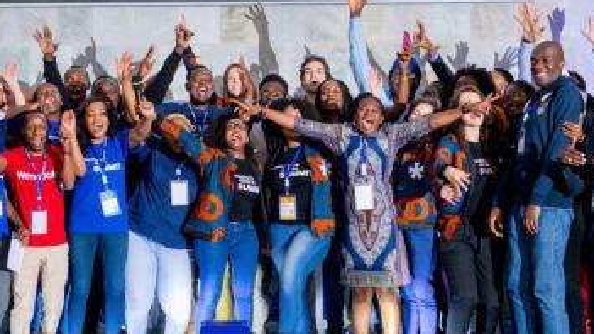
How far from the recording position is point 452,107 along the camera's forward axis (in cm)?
551

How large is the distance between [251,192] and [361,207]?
57 centimetres

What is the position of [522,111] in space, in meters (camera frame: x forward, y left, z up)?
(5.67, -1.08, 0.27)

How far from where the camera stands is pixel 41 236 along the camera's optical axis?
16.8ft

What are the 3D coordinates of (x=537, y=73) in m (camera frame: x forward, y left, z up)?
(5.33, -1.08, 0.42)

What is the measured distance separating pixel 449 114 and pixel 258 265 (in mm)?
1303

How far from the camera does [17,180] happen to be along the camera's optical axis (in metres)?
5.15

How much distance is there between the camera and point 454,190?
17.3ft

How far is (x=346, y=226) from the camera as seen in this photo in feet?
17.6

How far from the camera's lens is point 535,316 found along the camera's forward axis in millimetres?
5266

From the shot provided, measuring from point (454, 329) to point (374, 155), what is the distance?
0.88 m

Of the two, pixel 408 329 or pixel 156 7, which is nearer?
pixel 408 329

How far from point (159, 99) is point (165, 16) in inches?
34.5

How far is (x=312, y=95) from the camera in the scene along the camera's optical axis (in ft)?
19.9

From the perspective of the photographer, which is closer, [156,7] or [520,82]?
[520,82]

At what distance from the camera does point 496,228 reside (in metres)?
5.39

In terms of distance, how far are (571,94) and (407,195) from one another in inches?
33.5

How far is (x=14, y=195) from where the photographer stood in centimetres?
517

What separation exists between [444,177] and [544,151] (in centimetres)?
45

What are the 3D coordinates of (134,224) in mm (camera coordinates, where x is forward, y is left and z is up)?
(5529, 791, -280)
